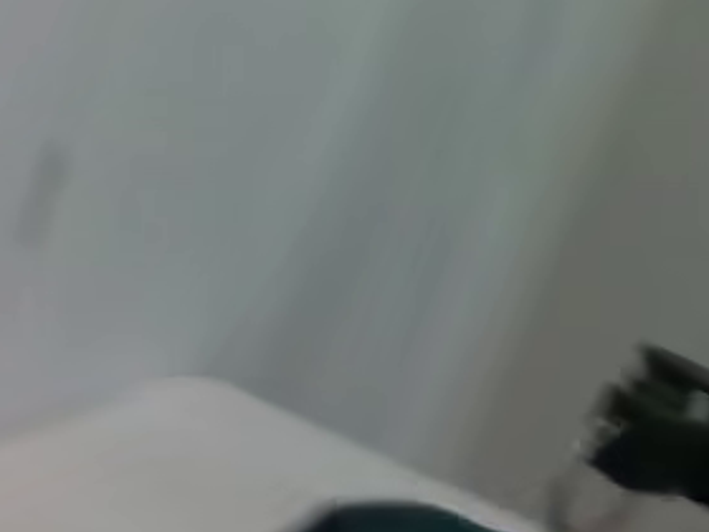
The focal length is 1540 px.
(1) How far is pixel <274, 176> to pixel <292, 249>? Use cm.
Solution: 10.0 centimeters
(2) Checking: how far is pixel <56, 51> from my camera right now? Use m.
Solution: 0.652 meters
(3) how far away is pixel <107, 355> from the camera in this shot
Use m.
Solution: 0.834 meters
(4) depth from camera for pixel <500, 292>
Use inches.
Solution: 67.1 inches
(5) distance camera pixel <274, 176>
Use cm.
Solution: 93.8 centimeters
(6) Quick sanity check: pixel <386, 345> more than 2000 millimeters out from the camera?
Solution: No
